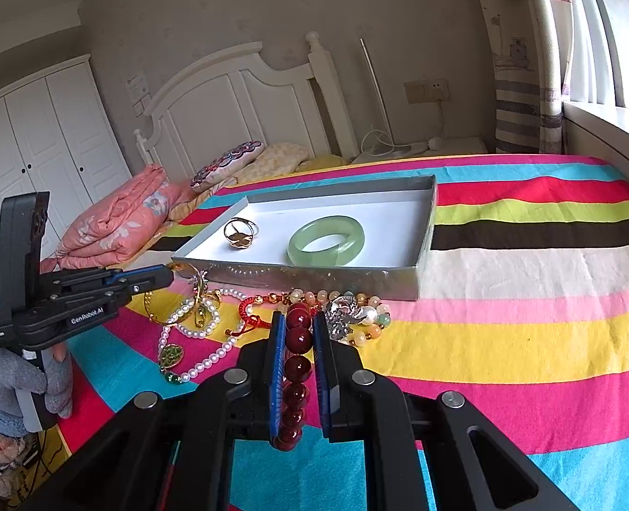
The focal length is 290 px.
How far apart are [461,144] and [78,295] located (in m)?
1.116

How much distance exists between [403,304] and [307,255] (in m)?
0.100

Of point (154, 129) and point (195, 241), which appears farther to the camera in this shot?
point (154, 129)

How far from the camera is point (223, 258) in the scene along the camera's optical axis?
1.146 feet

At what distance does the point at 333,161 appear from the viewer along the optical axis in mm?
1142

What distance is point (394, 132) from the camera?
3.565 feet

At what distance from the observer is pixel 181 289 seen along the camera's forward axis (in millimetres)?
323

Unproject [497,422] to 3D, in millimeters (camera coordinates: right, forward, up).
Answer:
(97, 109, -87)

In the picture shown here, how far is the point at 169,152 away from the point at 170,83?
499mm

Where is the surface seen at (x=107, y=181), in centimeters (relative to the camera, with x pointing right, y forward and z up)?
(-170.1, 187.8, 61.0)

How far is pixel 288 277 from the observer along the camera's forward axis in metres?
0.244

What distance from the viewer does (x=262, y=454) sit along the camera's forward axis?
0.445ft

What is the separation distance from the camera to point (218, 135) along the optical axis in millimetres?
1424

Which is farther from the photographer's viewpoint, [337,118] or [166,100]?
[166,100]

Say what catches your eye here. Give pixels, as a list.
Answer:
- dark red bead bracelet (298, 365)

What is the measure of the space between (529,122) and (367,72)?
67.3 cm

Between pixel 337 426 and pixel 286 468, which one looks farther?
pixel 286 468

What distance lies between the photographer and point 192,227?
512mm
